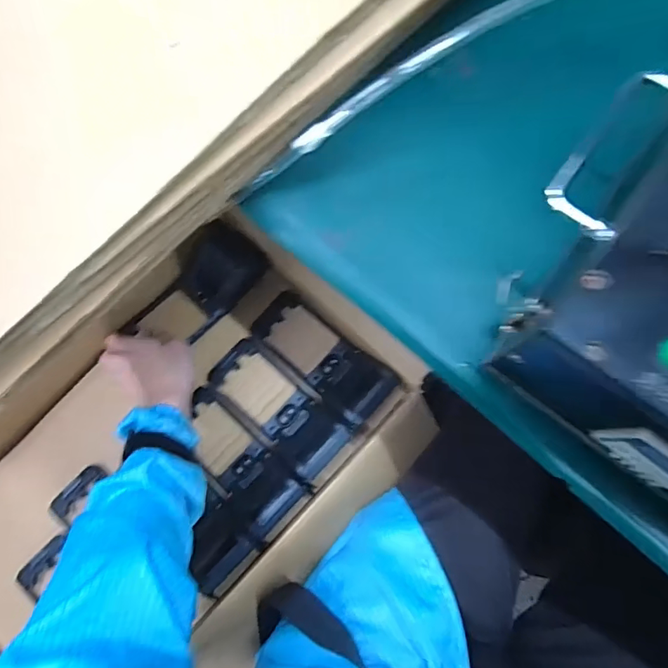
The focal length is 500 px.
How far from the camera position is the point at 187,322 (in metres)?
0.62

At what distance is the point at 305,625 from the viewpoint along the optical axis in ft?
1.46

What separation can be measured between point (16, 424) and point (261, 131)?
48.8 centimetres

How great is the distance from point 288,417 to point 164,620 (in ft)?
0.91

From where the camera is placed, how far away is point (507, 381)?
1.028ft

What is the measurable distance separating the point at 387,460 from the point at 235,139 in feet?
1.20

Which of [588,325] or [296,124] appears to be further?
[296,124]

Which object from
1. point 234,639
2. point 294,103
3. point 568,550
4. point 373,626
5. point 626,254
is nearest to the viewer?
point 626,254

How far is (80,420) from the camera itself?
0.60 meters

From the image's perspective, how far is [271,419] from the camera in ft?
1.87

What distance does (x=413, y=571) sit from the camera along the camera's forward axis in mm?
453

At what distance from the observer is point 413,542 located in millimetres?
465

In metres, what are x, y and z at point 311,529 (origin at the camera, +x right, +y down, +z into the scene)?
(-0.024, 0.212, 0.530)

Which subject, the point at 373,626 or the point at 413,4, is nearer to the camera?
the point at 413,4

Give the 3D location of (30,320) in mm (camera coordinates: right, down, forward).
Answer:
(-176, -7, 287)

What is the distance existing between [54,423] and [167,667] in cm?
40.8

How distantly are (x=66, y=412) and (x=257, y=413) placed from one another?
0.788 ft

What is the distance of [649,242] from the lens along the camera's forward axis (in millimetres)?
221

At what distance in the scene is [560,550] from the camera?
2.163 ft

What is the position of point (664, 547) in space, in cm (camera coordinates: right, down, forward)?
(18.4, 11.9, 27.6)

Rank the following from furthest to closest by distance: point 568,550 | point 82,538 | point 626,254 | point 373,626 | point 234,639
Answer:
point 568,550 → point 234,639 → point 373,626 → point 82,538 → point 626,254

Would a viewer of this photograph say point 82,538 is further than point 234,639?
No

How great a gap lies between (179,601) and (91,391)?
0.33 meters
